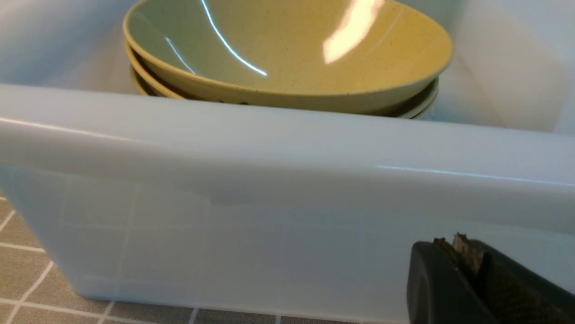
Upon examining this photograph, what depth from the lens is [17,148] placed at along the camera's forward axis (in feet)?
0.459

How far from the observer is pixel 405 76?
0.322 metres

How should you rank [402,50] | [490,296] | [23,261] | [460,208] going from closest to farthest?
[490,296], [460,208], [23,261], [402,50]

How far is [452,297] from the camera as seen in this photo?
0.088 m

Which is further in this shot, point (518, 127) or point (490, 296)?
point (518, 127)

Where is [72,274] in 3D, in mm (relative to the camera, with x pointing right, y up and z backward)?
(-114, -60, -221)

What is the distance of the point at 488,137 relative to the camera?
0.471ft

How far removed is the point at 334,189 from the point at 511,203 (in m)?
0.057

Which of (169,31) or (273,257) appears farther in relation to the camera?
(169,31)

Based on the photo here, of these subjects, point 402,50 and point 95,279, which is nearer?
point 95,279

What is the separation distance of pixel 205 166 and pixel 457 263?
3.17 inches

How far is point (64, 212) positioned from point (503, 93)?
1.428 feet

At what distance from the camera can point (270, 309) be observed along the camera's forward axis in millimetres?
234

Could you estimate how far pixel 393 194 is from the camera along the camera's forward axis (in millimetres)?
136

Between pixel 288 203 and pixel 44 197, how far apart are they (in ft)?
0.352

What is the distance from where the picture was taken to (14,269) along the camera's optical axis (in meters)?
0.254

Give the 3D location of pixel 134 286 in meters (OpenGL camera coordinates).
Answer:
(-0.083, -0.068, -0.226)

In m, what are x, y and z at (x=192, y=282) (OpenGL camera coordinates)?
(-0.050, -0.063, -0.218)

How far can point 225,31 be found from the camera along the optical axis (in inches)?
14.41

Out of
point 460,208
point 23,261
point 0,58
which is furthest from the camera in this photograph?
point 23,261

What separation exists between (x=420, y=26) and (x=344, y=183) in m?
0.242

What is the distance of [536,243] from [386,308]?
0.291 feet

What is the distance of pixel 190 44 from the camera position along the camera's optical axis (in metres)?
0.344
